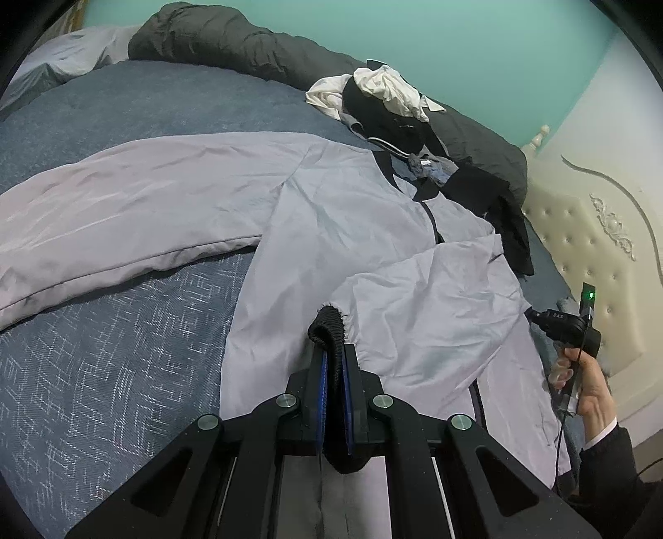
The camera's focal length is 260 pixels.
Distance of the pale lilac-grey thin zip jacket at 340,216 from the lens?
10in
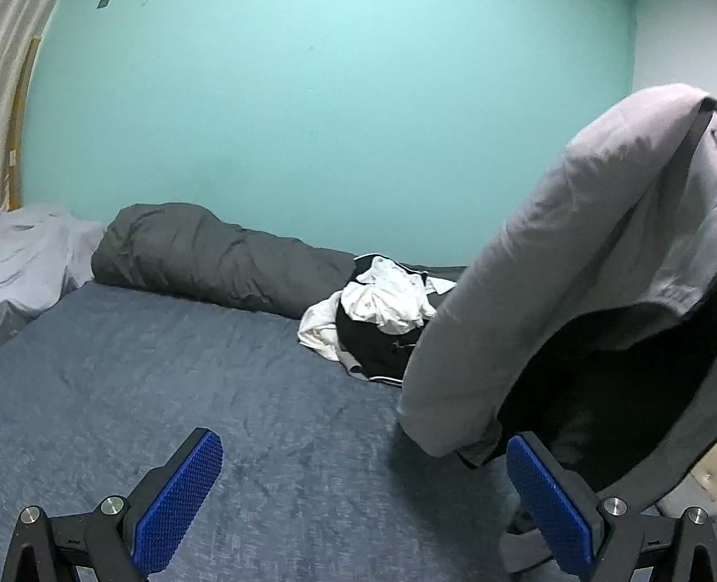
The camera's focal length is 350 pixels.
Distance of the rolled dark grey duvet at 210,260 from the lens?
38in
